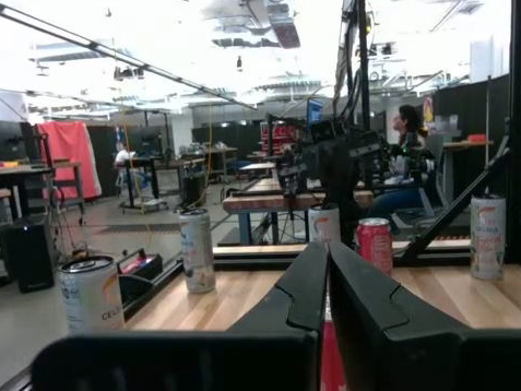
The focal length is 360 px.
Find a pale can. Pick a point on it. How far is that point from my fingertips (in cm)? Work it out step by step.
Where the fingertips would meet: pixel (328, 259), depth ≈ 11.0 cm
Pale can: pixel (486, 204), depth ≈ 63.4 cm
Forward = object depth − fingertip depth = 63.4 − 11.0 = 52.4 cm
Right of the fingertips ≈ 33.3 cm
Down from the fingertips ≈ -0.6 cm
Distance = √(forward² + right² + down²) = √(52.4² + 33.3² + (-0.6)²) = 62.1 cm
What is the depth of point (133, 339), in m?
0.035
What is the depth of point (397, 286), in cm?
7.5
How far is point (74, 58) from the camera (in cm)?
474.7
